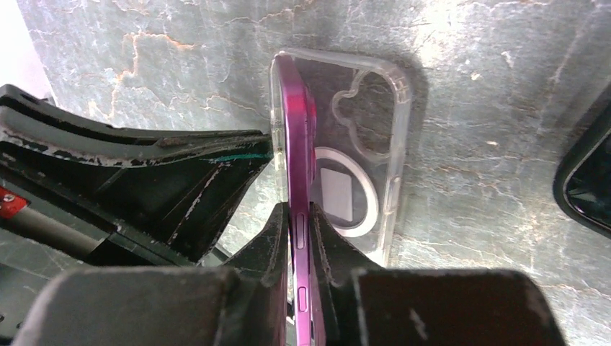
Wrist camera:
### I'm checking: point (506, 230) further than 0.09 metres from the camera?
Yes

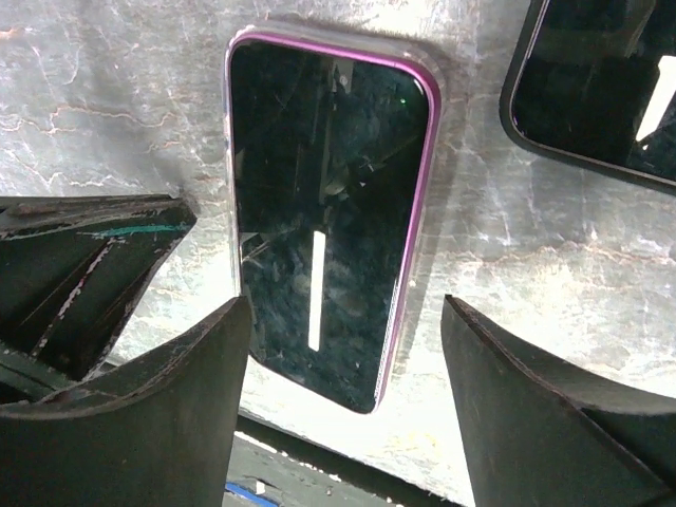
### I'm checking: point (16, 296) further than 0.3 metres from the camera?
No

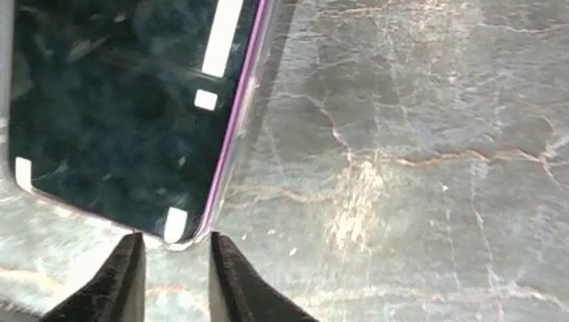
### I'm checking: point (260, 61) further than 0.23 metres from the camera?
No

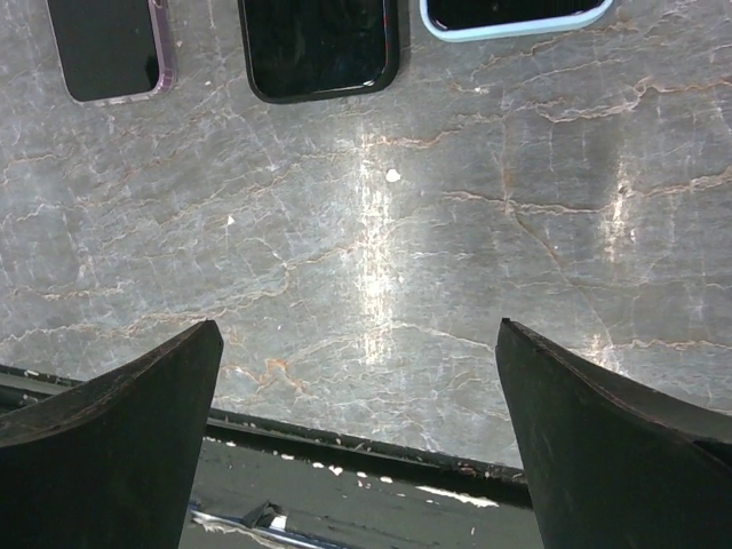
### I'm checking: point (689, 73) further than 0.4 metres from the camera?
No

